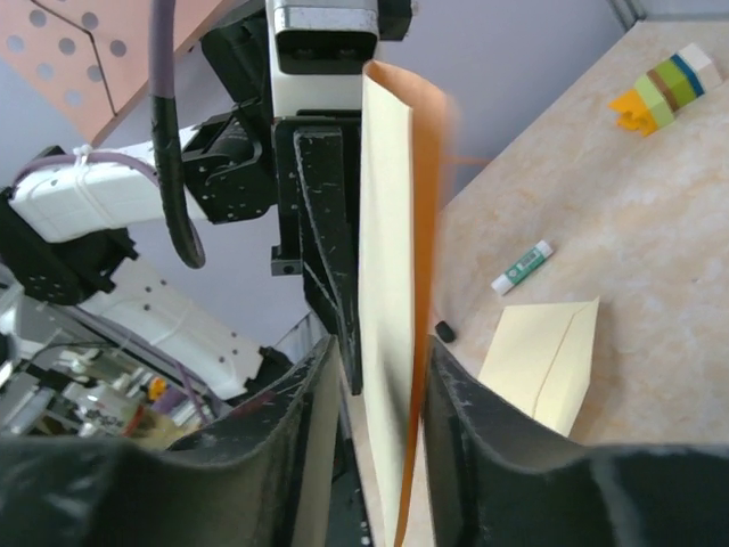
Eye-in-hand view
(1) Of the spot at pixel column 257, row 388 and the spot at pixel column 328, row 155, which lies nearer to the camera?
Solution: spot at pixel column 328, row 155
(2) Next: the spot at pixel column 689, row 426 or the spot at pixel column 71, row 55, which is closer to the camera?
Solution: spot at pixel column 689, row 426
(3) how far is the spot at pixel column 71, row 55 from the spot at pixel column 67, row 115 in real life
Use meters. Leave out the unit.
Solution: 0.074
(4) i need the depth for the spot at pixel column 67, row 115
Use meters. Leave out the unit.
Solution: 0.653
